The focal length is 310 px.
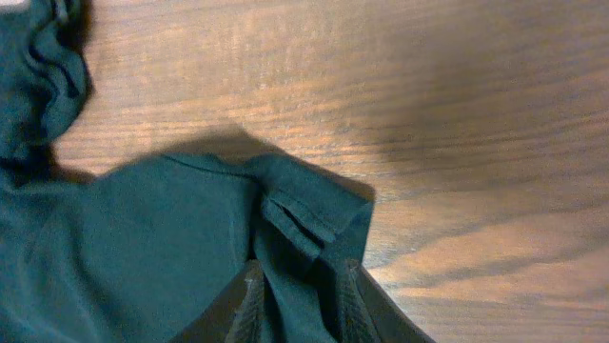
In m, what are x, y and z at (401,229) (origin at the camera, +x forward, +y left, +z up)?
(0.182, -0.058, -0.035)

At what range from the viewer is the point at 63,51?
9.86 inches

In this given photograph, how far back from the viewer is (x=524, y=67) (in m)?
0.172

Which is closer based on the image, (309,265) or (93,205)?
(309,265)

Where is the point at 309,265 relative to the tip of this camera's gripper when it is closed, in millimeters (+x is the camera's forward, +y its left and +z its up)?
(95, -5, -24)

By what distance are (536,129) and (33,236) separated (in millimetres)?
344

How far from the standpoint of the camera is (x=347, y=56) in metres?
0.198

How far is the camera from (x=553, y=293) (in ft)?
0.524

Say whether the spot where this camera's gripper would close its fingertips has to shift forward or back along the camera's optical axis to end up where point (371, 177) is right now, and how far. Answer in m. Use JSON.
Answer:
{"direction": "forward", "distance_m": 0.094}

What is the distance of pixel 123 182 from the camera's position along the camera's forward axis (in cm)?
21.5

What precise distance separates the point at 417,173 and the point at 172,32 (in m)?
0.204

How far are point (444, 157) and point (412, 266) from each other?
0.216 ft

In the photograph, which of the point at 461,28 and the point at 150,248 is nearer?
the point at 461,28

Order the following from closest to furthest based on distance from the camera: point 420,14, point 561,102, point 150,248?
point 561,102 < point 420,14 < point 150,248

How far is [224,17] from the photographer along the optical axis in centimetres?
22.3

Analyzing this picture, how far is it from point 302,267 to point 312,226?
0.026m

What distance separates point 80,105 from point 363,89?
0.227 m

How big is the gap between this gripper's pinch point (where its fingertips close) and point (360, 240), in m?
0.098

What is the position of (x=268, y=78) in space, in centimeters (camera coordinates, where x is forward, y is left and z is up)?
(21.1, 2.2, 6.2)

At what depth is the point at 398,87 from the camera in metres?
0.189

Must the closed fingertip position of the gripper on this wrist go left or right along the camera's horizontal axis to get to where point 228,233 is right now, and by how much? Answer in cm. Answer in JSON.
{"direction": "left", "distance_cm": 4.6}

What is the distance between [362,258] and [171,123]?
0.539ft

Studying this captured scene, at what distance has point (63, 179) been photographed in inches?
9.80

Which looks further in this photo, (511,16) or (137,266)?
(137,266)

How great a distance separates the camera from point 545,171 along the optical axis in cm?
16.5

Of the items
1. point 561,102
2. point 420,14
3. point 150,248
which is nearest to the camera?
point 561,102

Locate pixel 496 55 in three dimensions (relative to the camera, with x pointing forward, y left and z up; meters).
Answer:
(0.176, -0.112, 0.066)
